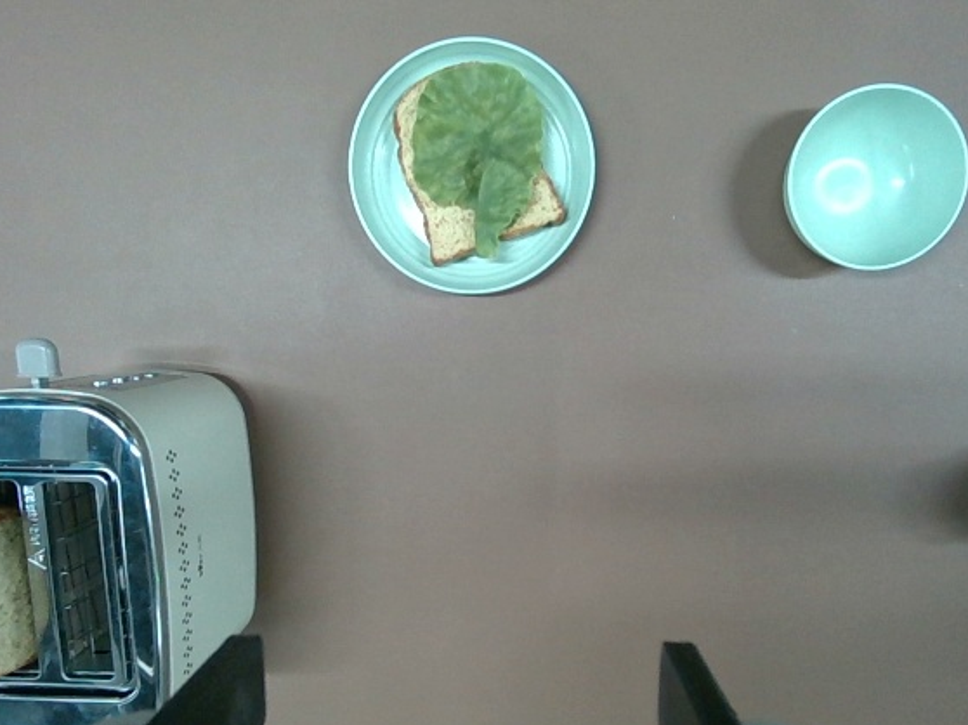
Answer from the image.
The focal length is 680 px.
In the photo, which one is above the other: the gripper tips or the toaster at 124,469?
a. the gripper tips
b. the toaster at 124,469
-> b.
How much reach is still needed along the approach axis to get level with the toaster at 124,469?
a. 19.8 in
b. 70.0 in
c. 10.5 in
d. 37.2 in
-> c.
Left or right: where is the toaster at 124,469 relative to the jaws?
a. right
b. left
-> b.
